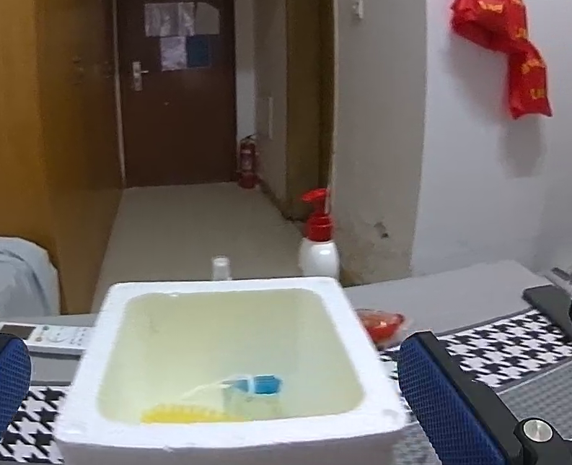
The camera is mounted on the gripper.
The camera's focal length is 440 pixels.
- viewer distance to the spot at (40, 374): 0.436 meters
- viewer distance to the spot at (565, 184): 1.753 meters
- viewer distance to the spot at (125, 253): 2.528 meters
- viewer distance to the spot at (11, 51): 1.093 meters
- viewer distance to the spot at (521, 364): 0.488 meters
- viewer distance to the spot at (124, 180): 3.783 meters
